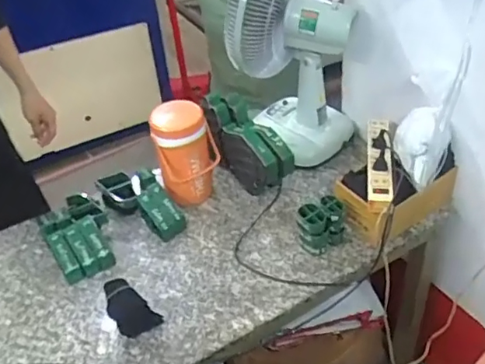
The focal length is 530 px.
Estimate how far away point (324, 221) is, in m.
1.145
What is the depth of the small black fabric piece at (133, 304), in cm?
103.3
